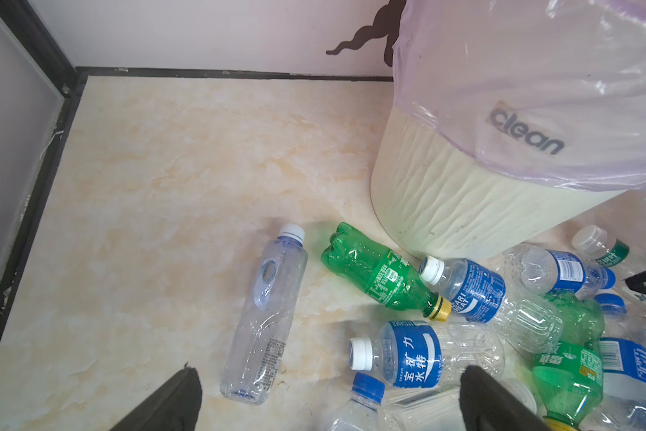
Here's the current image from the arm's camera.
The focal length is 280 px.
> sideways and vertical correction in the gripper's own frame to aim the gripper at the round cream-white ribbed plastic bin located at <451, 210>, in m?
In gripper coordinates, pointing the fingers straight at the round cream-white ribbed plastic bin located at <451, 210> calls for a shift of 0.129 m right and 0.024 m down.
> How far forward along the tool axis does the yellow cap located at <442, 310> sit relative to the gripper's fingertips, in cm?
18.4 cm along the approach axis.
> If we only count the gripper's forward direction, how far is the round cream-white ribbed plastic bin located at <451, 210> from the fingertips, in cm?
It's 19.6 cm.
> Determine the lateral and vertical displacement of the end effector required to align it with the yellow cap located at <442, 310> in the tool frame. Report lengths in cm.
To line the gripper up with the yellow cap located at <442, 310> in its own frame, it should move 13.7 cm right and 13.7 cm down.
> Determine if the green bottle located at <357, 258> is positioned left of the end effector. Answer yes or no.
no
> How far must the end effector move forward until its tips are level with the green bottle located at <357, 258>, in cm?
It's 21.3 cm.
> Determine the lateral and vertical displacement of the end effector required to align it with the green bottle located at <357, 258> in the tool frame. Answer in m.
Aligning the claw with the green bottle located at <357, 258> in the gripper's own frame takes 0.038 m right and 0.088 m down.
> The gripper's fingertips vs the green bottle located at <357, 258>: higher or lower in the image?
The gripper's fingertips are lower in the image.
